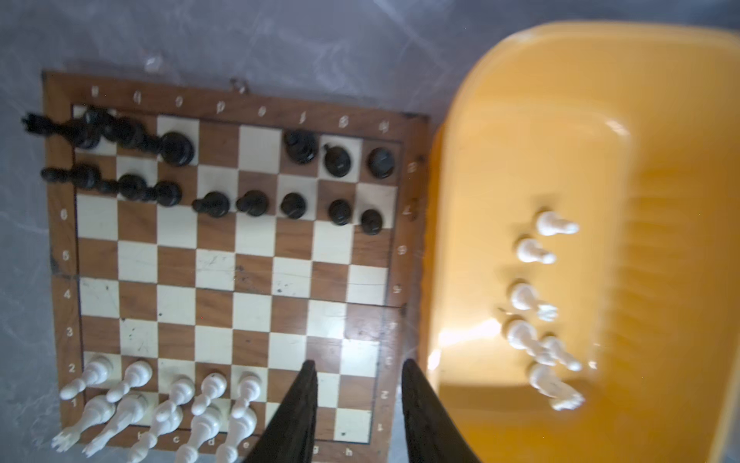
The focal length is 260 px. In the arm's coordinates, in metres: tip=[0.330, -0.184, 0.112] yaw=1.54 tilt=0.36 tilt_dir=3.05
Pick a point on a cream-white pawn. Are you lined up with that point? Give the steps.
Cream-white pawn: at (98, 369)
Spot straight below the gripper: (355, 293)
Offset right in the image ≈ -0.174 m
Offset up in the image ≈ -0.047 m
Image right, in the arm's axes = (cos(yaw), sin(yaw)) = (cos(1.54), sin(1.54)) = (0.031, 1.000)
Image up, in the arm's axes = (-sin(yaw), cos(yaw)) = (-1.000, 0.031)
Move = offset right · image right + offset up · image up = -0.174 · (0.031, 1.000) + (-0.047) · (-1.000, 0.031) = (0.042, -0.175) m
Target = tip + move = (0.330, -0.184) + (0.042, -0.175) = (0.372, -0.359) m
Distance to move = √(0.042² + (-0.175)²) = 0.180 m
Lined up (within 0.02 m)? 0.180 ≥ 0.02, so no
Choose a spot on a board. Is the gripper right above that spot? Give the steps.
Board: at (232, 294)
Spot straight below the gripper: (355, 293)
Offset right in the image ≈ -0.083 m
Offset up in the image ≈ -0.001 m
Image right, in the arm's axes = (cos(yaw), sin(yaw)) = (cos(1.54), sin(1.54)) = (0.031, 1.000)
Image up, in the arm's axes = (-sin(yaw), cos(yaw)) = (-1.000, 0.031)
Move = offset right · image right + offset up · image up = -0.083 · (0.031, 1.000) + (-0.001) · (-1.000, 0.031) = (-0.002, -0.083) m
Target = tip + move = (0.330, -0.184) + (-0.002, -0.083) = (0.328, -0.267) m
Distance to move = √((-0.002)² + (-0.083)²) = 0.083 m
Lined up (within 0.02 m)? 0.083 ≥ 0.02, so no
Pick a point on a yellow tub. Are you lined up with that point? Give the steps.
Yellow tub: at (592, 126)
Spot straight below the gripper: (355, 293)
Offset right in the image ≈ 0.162 m
Offset up in the image ≈ 0.106 m
Image right, in the arm's axes = (cos(yaw), sin(yaw)) = (cos(1.54), sin(1.54)) = (0.031, 1.000)
Image up, in the arm's axes = (-sin(yaw), cos(yaw)) = (-1.000, 0.031)
Move = offset right · image right + offset up · image up = 0.162 · (0.031, 1.000) + 0.106 · (-1.000, 0.031) = (-0.101, 0.165) m
Target = tip + move = (0.330, -0.184) + (-0.101, 0.165) = (0.229, -0.019) m
Distance to move = √((-0.101)² + 0.165²) = 0.193 m
Lined up (within 0.02 m)? 0.193 ≥ 0.02, so no
